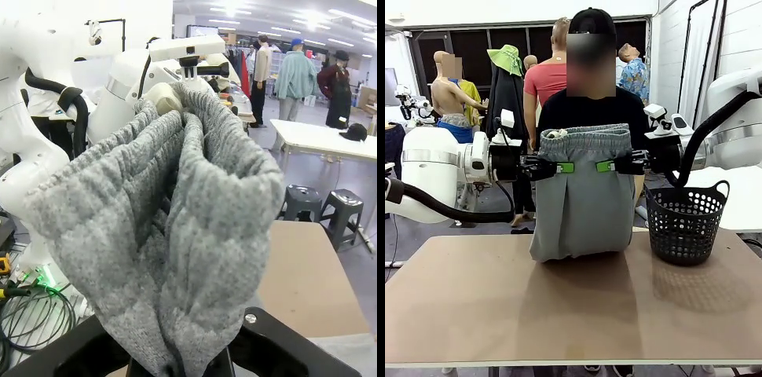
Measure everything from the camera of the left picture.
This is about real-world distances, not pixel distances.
dist point (147, 19) to point (207, 30)	3.17 m
Distance (point (161, 19), point (357, 311))	3.95 m
point (308, 244) → point (311, 200) length	1.20 m
camera range to point (311, 200)	1.88 m
point (147, 19) distance from lens	3.39 m
